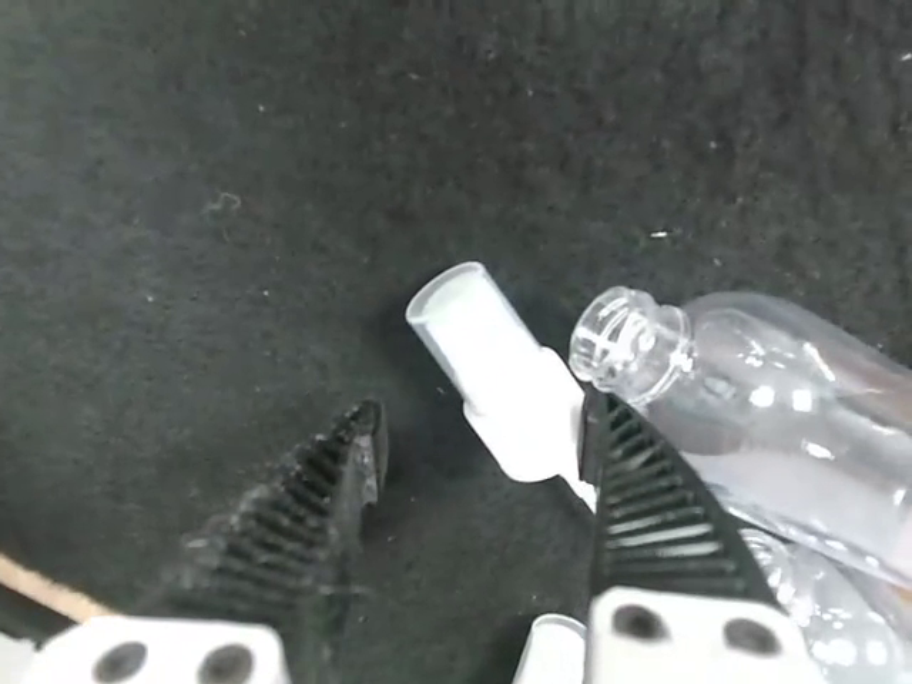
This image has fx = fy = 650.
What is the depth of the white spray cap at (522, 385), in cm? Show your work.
True size ≈ 2.3 cm
Edge pixels: (468, 422), (561, 361)
Size in the image = √((561 - 468)² + (422 - 361)²) = 111 px
Distance from the camera = focal length × true size / size in the image = 650 × 2.3 / 111 = 13.5 cm
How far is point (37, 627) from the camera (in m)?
0.142
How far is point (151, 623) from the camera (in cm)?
7.8
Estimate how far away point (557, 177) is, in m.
0.126
